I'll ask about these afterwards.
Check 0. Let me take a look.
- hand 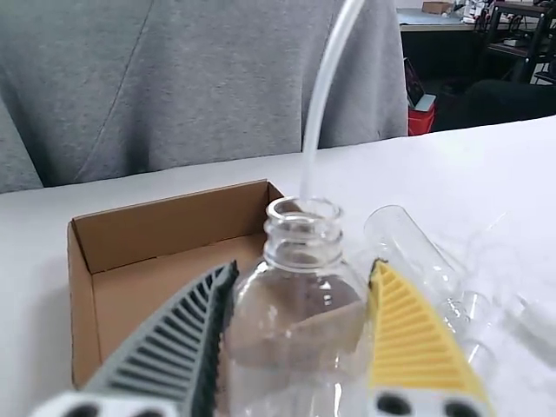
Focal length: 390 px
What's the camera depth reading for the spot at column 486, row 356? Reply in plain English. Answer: The camera is 29.9 centimetres from the spot at column 486, row 356.
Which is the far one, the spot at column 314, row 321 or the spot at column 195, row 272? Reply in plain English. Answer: My answer is the spot at column 195, row 272.
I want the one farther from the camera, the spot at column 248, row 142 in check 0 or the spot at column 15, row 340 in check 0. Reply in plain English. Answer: The spot at column 248, row 142 in check 0, it's more distant.
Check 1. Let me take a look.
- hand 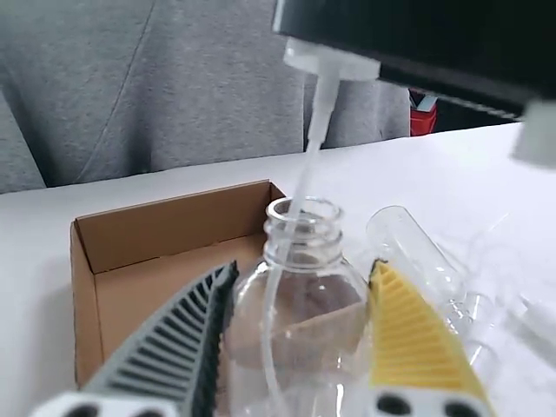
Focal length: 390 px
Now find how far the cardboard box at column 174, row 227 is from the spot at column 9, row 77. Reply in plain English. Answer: About 26.2 centimetres.
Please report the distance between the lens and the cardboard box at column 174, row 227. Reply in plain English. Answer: Looks like 38.2 centimetres.
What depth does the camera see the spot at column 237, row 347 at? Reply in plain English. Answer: Its depth is about 11.1 centimetres.
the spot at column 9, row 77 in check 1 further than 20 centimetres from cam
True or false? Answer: True
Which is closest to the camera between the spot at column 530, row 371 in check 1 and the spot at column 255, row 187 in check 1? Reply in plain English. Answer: The spot at column 530, row 371 in check 1 is in front.
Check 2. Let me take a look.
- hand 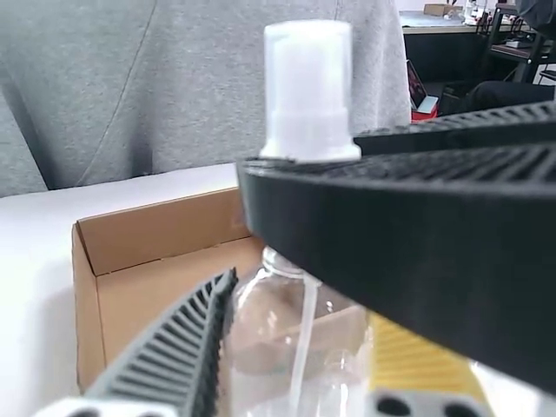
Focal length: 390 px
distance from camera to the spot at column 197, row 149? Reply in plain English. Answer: That's 52.6 centimetres.
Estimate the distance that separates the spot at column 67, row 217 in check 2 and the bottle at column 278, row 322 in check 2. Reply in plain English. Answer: 43.6 centimetres
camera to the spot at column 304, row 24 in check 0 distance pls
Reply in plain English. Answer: Maybe 47.7 centimetres.
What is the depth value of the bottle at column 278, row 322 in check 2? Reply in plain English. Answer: Around 10.4 centimetres.
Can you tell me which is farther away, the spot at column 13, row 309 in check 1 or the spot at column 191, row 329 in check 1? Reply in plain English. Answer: The spot at column 13, row 309 in check 1 lies farther out.
